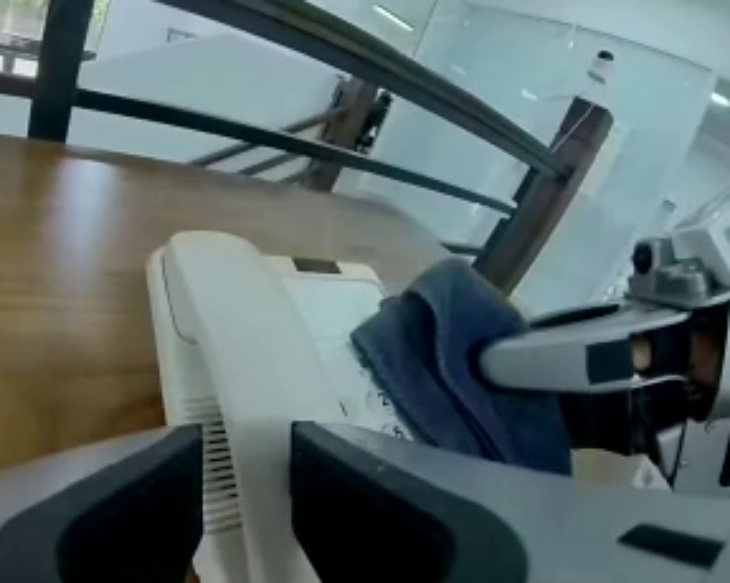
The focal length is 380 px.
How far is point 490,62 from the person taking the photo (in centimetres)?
455.4

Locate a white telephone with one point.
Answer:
[310,320]

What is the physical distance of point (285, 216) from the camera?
499 millimetres

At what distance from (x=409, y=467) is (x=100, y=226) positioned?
1.085 feet

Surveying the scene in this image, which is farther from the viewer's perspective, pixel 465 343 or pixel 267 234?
pixel 267 234

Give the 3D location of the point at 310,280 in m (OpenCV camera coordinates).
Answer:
(-0.034, -0.007, 0.243)

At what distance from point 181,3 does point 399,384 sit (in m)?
0.531

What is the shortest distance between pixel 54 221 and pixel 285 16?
43.0 cm

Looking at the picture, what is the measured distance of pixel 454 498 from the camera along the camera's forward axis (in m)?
0.078

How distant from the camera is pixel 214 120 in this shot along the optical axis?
1.808 ft

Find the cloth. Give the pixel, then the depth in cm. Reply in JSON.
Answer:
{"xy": [454, 366], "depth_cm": 19.3}

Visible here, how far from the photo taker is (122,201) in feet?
1.100

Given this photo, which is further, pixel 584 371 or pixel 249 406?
pixel 584 371

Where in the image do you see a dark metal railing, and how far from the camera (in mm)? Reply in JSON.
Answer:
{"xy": [72, 6], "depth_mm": 315}

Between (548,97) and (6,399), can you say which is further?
(548,97)

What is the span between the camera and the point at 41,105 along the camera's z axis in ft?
1.198

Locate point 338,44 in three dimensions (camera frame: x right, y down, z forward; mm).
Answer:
(-24, -385, 533)

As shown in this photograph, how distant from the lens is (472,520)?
0.232ft

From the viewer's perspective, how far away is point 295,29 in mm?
486
